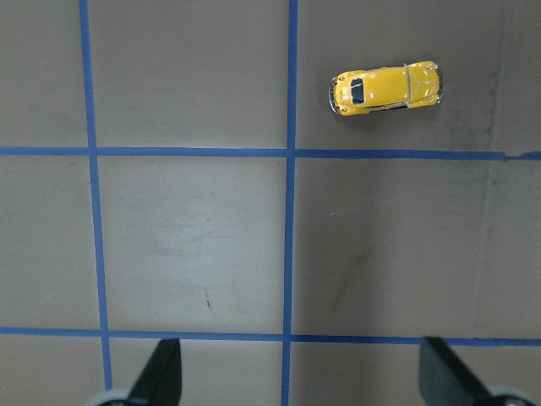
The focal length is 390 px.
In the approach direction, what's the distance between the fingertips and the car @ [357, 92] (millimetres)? Approx. 276 millimetres.
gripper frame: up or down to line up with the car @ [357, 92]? Up.
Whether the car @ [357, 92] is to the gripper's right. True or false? True.
